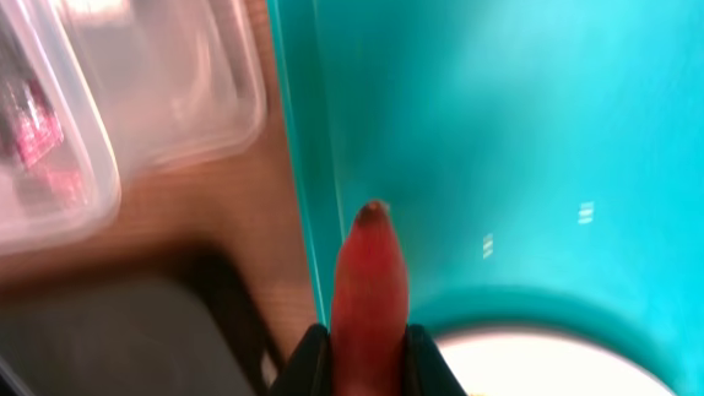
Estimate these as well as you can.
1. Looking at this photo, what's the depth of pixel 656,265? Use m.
0.175
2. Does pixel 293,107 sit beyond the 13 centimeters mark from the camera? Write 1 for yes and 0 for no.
1
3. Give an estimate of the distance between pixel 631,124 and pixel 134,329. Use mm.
307
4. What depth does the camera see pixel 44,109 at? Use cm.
21.3
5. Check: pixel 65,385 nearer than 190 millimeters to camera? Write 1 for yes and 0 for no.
0
